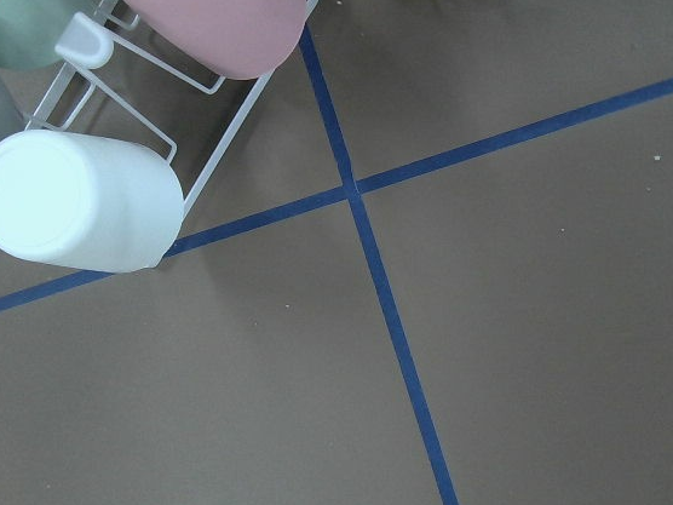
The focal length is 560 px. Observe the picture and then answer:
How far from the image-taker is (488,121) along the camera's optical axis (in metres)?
0.38

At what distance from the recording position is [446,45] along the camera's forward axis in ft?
1.25

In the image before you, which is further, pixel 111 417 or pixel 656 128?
pixel 111 417

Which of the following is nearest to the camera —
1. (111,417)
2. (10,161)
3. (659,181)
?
(10,161)

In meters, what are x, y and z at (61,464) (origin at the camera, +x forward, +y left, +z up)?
(0.407, 0.200, -0.154)

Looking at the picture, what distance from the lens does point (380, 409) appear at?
0.39 meters

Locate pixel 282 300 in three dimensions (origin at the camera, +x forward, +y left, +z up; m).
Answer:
(0.392, 0.038, -0.034)

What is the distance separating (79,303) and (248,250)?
0.429 feet

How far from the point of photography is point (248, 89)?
0.39m

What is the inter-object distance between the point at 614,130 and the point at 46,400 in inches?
17.23

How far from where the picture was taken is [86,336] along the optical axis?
40.6 centimetres

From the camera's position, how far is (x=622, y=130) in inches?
14.56

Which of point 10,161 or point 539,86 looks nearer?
point 10,161

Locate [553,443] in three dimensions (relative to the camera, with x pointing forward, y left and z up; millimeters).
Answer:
(373, -144, -127)

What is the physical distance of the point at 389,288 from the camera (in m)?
0.39

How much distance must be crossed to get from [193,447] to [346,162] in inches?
8.94

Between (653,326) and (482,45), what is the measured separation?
21.7cm

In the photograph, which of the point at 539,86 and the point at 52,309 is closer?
the point at 539,86

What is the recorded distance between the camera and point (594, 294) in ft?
1.22

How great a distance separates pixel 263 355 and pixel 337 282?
7.3 centimetres

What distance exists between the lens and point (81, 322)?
40.6 cm

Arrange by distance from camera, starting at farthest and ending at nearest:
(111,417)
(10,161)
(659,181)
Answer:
(111,417) → (659,181) → (10,161)
